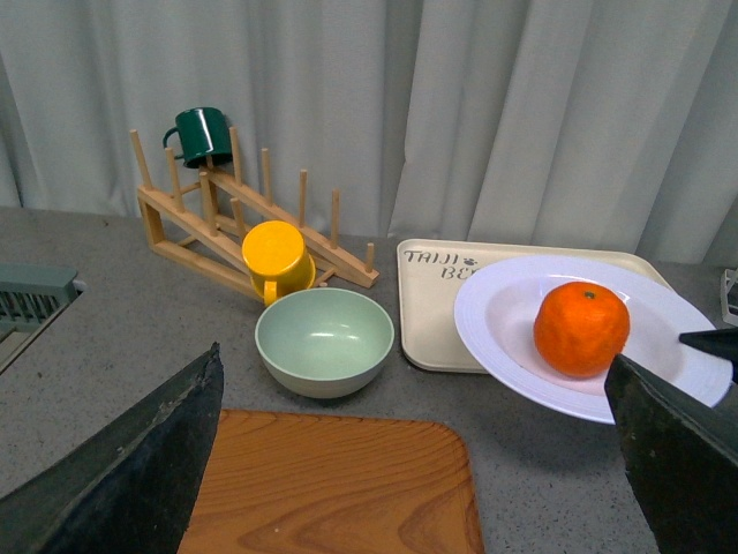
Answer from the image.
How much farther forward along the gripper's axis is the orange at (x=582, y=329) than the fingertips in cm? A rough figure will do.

The orange at (x=582, y=329) is 24 cm ahead.

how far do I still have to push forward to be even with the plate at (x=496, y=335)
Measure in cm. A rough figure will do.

About 27 cm, forward only.

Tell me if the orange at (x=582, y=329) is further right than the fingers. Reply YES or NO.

YES

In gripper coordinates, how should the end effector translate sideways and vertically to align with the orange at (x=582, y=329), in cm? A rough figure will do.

It's 17 cm right and 16 cm down in the gripper's frame.

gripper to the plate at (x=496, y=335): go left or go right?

Right.

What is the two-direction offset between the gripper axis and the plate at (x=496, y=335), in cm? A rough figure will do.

To line the gripper up with the plate at (x=496, y=335) in its own frame, it should move 11 cm right and 19 cm down.

